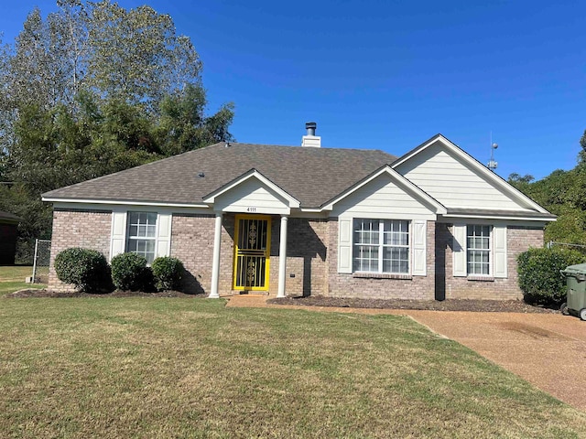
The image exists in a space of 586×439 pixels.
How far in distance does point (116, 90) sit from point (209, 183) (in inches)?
903

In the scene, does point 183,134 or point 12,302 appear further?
point 183,134

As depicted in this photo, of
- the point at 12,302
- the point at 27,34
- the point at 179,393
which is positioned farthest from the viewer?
the point at 27,34

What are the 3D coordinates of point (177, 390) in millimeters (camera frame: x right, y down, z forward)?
(-1308, 1928, 4371)

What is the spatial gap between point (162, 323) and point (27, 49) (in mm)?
35109

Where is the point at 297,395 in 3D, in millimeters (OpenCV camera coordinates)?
(46, 1988, 4367)

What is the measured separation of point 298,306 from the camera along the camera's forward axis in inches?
427

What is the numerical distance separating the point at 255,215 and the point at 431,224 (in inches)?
222

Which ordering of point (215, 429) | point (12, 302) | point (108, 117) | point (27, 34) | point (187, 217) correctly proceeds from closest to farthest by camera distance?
1. point (215, 429)
2. point (12, 302)
3. point (187, 217)
4. point (108, 117)
5. point (27, 34)

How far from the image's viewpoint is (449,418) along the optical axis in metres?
3.97

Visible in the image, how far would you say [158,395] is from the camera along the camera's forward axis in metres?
4.21

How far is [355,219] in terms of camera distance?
12406mm

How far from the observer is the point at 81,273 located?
449 inches

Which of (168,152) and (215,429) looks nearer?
(215,429)

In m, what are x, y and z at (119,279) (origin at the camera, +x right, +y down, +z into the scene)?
(-5.23, 1.81, 11.68)

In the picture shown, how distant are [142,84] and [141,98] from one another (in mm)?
1114

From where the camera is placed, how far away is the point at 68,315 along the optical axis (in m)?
8.16

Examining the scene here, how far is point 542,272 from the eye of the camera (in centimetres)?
1165

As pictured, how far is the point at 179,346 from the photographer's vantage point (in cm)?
609

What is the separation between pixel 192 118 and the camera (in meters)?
31.6

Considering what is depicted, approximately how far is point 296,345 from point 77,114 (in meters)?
31.1

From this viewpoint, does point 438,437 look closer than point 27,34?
Yes

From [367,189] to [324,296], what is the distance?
12.1 feet
